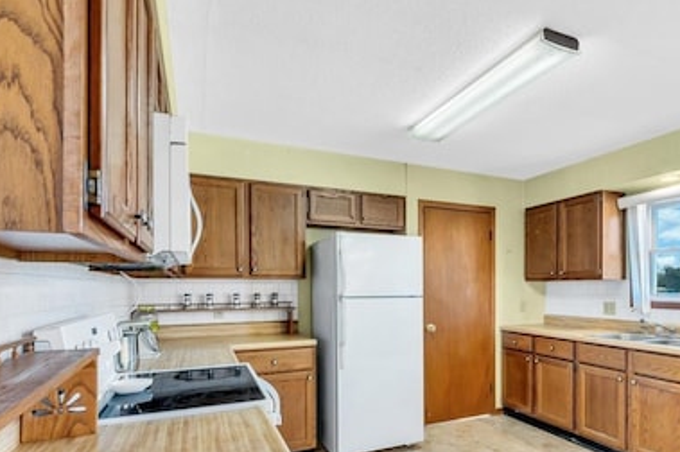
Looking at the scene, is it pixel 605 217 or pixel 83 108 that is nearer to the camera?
pixel 83 108

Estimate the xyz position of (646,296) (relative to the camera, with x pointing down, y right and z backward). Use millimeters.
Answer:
(583, 2526, -3334)

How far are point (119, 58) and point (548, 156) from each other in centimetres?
351

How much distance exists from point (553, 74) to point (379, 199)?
1844 mm

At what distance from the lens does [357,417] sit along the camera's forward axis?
3.11 metres

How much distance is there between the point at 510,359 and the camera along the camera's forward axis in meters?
3.91

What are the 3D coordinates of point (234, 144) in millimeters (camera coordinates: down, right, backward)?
(-594, -762, -3553)

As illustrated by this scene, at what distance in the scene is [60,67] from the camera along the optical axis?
64cm

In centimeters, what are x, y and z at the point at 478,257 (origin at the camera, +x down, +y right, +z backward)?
(32, 136, -417)

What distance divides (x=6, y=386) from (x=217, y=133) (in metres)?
2.81

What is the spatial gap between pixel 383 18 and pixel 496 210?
110 inches

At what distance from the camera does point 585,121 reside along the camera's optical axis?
9.37ft

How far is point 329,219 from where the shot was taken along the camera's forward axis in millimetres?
3710

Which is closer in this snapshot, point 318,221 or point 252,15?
point 252,15

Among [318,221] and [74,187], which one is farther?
[318,221]

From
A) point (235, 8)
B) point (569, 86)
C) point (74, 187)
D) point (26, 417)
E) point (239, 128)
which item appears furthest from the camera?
point (239, 128)

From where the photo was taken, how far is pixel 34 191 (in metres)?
0.62

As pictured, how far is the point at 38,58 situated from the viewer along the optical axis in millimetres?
639

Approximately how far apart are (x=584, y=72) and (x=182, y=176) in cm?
199

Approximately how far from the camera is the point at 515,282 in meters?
4.24

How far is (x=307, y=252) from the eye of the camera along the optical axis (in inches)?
150

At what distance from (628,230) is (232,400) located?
3.42 meters

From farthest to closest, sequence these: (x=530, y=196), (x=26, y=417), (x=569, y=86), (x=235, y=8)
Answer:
(x=530, y=196) > (x=569, y=86) > (x=235, y=8) > (x=26, y=417)
